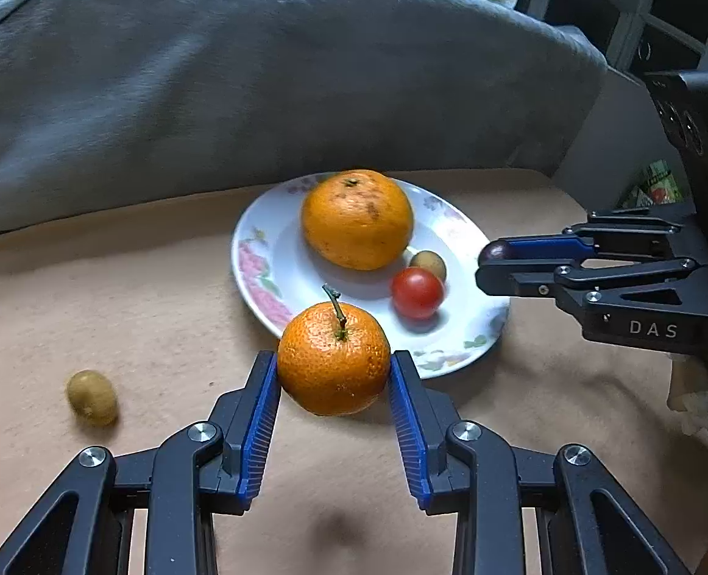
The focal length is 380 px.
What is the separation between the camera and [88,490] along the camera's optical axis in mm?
54

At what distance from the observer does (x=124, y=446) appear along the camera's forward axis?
0.488ft

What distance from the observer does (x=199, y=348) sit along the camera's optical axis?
7.66 inches

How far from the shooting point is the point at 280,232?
0.244 meters

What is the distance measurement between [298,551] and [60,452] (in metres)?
0.128

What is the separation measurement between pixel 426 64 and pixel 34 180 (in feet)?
0.961

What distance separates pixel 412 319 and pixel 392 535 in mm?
130

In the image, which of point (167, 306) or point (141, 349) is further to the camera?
point (167, 306)

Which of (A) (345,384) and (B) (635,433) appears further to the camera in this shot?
(B) (635,433)

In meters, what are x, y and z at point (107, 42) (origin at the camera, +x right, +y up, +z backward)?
(-0.139, 0.138, -0.144)

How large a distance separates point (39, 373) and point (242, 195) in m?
0.187

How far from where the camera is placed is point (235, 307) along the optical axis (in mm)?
217

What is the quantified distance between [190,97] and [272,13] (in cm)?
7.1

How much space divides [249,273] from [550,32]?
356 mm

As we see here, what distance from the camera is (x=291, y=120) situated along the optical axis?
0.236 meters

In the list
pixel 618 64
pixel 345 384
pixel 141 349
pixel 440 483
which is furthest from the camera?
pixel 618 64

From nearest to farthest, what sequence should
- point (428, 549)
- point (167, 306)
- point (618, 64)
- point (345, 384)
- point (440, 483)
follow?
point (440, 483) < point (345, 384) < point (428, 549) < point (167, 306) < point (618, 64)

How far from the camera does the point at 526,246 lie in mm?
190

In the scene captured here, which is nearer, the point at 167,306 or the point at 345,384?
the point at 345,384

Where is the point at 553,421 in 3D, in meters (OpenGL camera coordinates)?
(0.127, -0.087, -0.204)

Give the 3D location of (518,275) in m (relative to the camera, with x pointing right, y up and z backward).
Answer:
(0.080, 0.005, -0.170)

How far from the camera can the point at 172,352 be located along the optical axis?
0.619 ft

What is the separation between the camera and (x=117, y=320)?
190 mm
